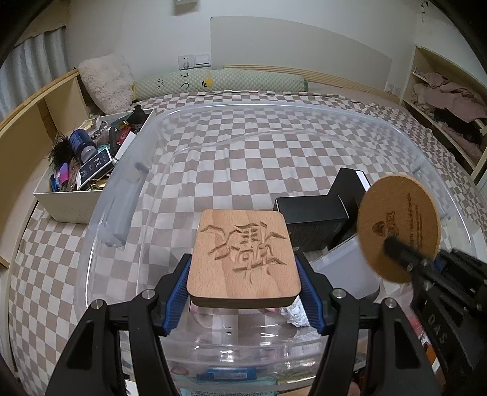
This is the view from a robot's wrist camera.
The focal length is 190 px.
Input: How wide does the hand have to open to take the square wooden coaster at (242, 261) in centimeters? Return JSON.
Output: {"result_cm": 6.0}
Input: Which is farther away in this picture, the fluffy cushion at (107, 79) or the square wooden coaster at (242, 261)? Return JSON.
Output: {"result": "fluffy cushion"}
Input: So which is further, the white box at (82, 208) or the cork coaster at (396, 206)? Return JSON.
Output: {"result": "white box"}
